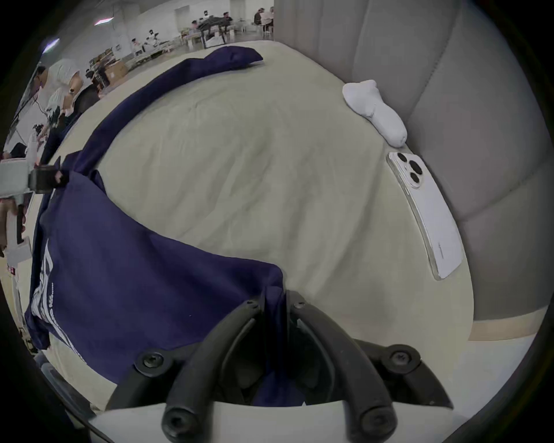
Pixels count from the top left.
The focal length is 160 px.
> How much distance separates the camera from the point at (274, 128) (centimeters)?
16.1
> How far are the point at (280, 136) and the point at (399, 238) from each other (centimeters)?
15.6
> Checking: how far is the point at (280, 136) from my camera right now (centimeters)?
15.7
